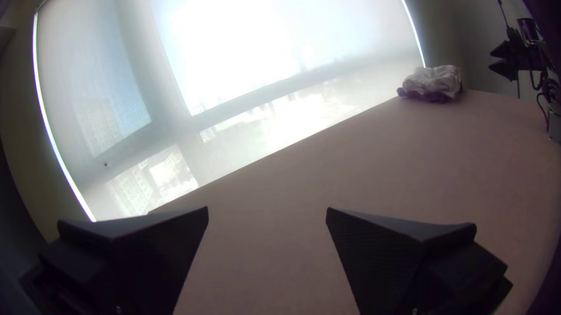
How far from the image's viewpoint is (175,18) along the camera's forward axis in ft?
1.75

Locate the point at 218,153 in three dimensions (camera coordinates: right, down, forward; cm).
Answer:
(-16.9, -2.7, 69.8)

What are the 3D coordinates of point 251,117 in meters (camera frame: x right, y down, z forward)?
(-0.052, -0.155, 0.699)

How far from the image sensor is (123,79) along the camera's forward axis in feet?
1.75

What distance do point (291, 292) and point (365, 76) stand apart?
2.933 ft

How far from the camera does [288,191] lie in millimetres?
334

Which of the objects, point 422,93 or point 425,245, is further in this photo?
point 422,93

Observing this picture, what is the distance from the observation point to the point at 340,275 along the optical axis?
0.16 m

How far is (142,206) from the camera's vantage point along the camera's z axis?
0.67m

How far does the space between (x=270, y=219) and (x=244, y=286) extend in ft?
0.37

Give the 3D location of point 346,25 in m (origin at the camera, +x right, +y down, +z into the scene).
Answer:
(0.351, -0.596, 0.687)

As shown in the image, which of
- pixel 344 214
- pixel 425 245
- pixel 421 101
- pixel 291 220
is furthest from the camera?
pixel 421 101

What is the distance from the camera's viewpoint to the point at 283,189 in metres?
0.35

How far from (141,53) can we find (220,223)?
63.6cm

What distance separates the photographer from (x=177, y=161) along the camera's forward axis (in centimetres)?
66.4

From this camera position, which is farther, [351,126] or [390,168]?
[351,126]

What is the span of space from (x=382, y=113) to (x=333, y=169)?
0.30 metres

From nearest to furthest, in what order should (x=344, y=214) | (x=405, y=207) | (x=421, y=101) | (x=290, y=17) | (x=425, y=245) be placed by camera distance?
(x=425, y=245) < (x=344, y=214) < (x=405, y=207) < (x=421, y=101) < (x=290, y=17)

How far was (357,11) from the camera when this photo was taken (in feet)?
2.21

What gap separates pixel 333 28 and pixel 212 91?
568 mm

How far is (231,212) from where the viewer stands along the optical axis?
0.34 m
